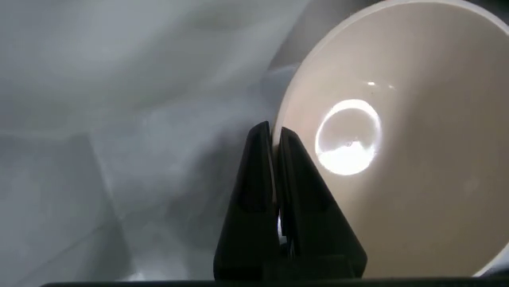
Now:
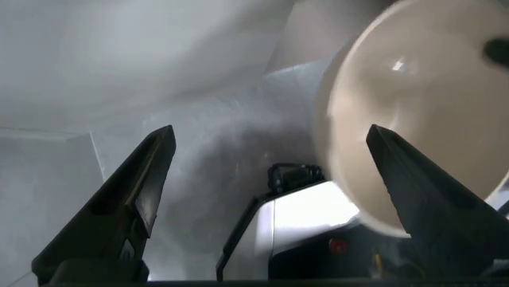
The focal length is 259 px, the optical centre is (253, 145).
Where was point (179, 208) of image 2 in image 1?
[179, 205]
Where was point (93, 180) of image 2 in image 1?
[93, 178]
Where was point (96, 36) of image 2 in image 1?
[123, 36]
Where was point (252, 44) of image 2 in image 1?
[261, 45]
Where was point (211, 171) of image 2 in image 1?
[210, 169]
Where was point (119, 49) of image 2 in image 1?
[140, 49]
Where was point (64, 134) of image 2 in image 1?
[67, 132]
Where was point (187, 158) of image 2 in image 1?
[187, 156]
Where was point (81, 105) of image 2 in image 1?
[91, 103]
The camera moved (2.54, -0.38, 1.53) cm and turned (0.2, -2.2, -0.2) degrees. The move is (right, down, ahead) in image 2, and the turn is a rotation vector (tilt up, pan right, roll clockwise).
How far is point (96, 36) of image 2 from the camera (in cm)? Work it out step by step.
Match in image 1: (123, 36)
Lens distortion: small
Without the rotation = (123, 36) rotated by (-0.2, 2.2, 0.2) degrees = (136, 39)
Disparity in x = 136 - 96 = 40 px
Pixels from centre = 136 - 253 = -117 px
Depth = (focal length * move right - pixels from centre * move ahead) / disparity = (259 * 2.54 - (-117) * 1.53) / 40 = (657.86 - (-179.01)) / 40 = 836.87 / 40 = 20.9 cm
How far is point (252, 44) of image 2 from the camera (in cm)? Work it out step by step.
Match in image 1: (261, 45)
Lens distortion: small
Without the rotation = (261, 45) rotated by (-0.2, 2.2, 0.2) degrees = (271, 46)
Disparity in x = 271 - 252 = 19 px
Pixels from centre = 271 - 253 = 18 px
Depth = (focal length * move right - pixels from centre * move ahead) / disparity = (259 * 2.54 - 18 * 1.53) / 19 = (657.86 - 27.54) / 19 = 630.32 / 19 = 33.2 cm
